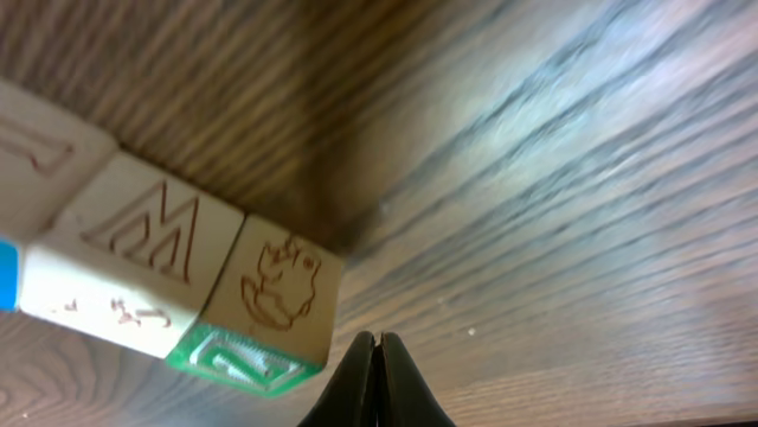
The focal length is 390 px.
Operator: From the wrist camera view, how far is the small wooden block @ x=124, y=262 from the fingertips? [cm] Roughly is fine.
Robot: 6 centimeters
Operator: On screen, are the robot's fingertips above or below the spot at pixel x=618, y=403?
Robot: above
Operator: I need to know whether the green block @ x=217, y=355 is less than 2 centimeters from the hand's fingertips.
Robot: no
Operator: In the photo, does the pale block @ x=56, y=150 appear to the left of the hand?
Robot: yes
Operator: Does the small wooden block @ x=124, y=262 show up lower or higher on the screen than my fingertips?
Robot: higher
